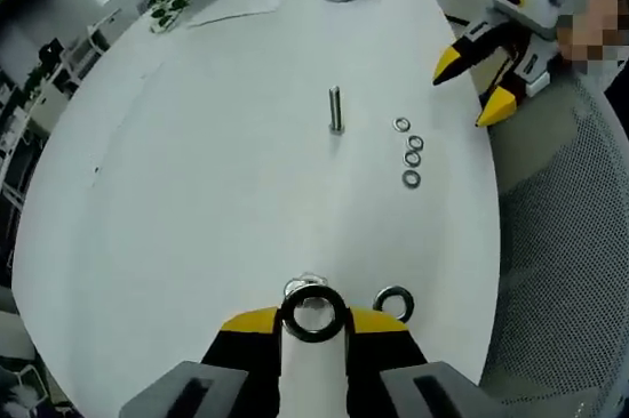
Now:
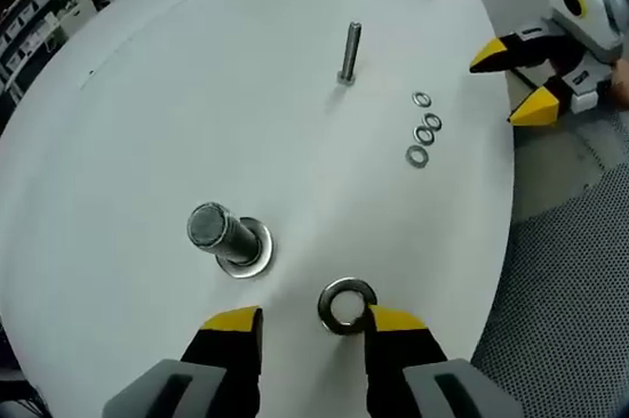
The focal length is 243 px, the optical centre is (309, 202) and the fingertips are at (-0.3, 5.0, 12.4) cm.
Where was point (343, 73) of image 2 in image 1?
[333, 126]
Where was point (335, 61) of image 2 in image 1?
[325, 116]
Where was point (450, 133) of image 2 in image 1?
[431, 146]
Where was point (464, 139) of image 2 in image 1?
[444, 148]
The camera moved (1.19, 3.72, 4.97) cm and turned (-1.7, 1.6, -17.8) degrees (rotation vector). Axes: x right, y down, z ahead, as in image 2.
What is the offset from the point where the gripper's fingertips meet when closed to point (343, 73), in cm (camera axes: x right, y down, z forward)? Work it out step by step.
Same point in image 1: (333, 126)
Lens distortion: too large to triangulate
Estimated depth ~ 19.2 cm
Right of the camera ~ 3.1 cm
Down from the camera ~ -11.5 cm
From the fingertips = (right, down, depth) - fingertips = (3.1, -11.5, 19.2) - (-0.3, 5.0, 12.4) = (3.4, -16.5, 6.8) cm
If I closed now, would that point be between the fingertips? no
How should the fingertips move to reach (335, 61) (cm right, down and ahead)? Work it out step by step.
Same point in image 1: (325, 116)
Lens distortion: too large to triangulate
Estimated depth ~ 21.1 cm
Right of the camera ~ 2.6 cm
Down from the camera ~ -14.1 cm
From the fingertips = (right, down, depth) - fingertips = (2.6, -14.1, 21.1) - (-0.3, 5.0, 12.4) = (2.9, -19.1, 8.7) cm
If I closed now, would that point be between the fingertips? no
